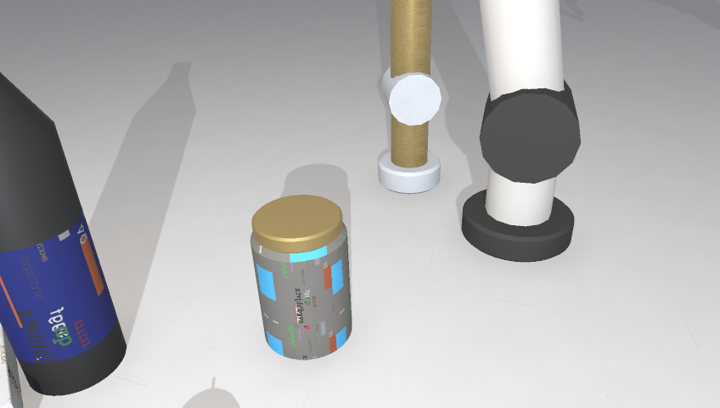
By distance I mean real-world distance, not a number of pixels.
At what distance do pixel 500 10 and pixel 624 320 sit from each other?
1.103ft

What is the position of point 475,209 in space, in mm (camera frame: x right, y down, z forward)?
(145, 7, 684)

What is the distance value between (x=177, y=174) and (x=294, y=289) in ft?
1.63

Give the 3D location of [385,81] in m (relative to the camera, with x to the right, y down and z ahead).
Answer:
(0.036, -0.176, 0.776)

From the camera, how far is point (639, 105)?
3.596 feet

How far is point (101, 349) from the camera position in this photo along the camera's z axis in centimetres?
49.2

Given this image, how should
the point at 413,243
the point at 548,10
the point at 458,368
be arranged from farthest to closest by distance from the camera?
the point at 413,243
the point at 548,10
the point at 458,368

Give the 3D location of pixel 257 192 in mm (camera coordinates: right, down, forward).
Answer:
(-155, -17, 820)

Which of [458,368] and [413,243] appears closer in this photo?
[458,368]

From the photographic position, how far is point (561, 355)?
50.9 centimetres

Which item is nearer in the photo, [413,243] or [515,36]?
[515,36]

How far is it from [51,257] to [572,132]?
0.50m

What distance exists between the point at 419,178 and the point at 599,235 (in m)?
0.25

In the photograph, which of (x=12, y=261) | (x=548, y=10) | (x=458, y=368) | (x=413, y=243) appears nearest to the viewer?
(x=12, y=261)

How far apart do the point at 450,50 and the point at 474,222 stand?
3.302ft

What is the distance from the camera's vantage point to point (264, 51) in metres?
1.61

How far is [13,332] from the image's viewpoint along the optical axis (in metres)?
0.45

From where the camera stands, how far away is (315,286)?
46.9 cm

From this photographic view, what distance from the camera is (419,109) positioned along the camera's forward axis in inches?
29.17

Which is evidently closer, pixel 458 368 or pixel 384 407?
pixel 384 407

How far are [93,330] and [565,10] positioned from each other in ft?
6.62

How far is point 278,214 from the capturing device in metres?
0.48

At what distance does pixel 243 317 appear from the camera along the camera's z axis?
22.50 inches
